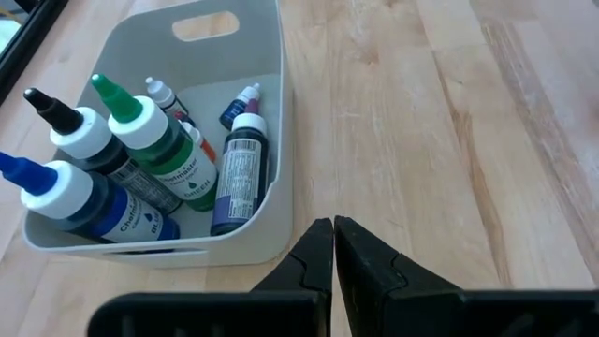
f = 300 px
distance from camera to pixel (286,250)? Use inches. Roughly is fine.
8in
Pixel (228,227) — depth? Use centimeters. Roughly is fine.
18cm
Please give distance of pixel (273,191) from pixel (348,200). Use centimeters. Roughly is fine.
8cm
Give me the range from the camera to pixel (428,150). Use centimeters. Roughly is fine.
23cm
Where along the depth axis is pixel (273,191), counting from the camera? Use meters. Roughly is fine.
0.15m
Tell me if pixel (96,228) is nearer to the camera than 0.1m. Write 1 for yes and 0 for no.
0
